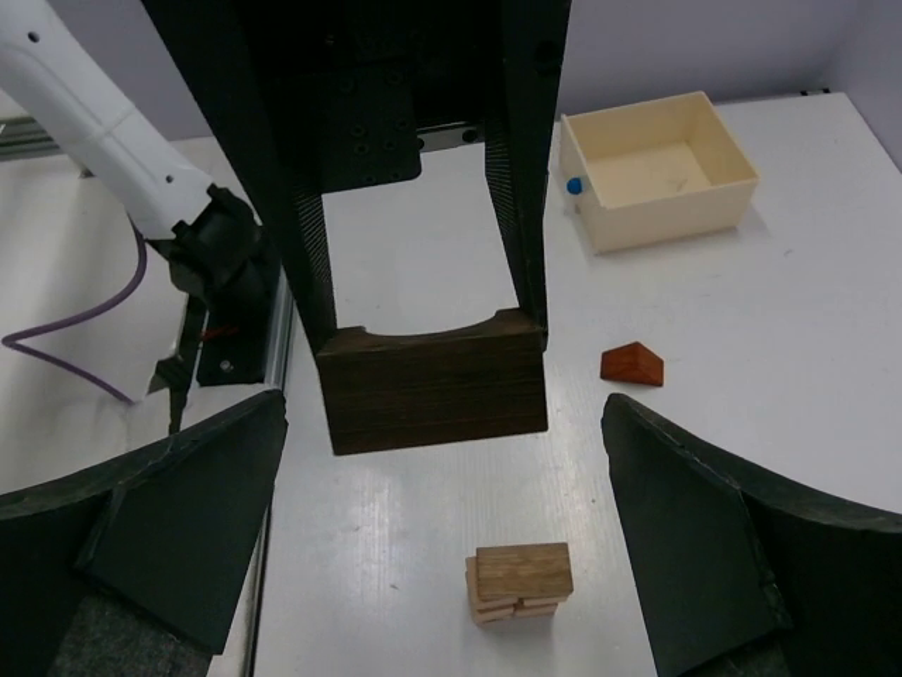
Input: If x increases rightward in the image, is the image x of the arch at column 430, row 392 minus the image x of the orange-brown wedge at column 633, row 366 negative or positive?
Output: Negative.
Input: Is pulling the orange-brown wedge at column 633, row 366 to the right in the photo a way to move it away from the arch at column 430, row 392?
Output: Yes.
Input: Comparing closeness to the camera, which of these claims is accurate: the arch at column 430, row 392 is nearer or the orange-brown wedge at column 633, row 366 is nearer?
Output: The arch is nearer.
